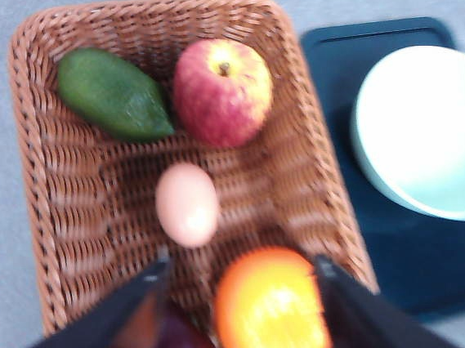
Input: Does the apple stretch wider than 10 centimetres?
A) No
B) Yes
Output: A
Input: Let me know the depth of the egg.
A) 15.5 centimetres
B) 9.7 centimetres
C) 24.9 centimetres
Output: C
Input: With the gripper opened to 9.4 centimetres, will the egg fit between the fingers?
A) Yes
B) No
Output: A
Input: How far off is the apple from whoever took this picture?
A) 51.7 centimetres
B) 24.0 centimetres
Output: B
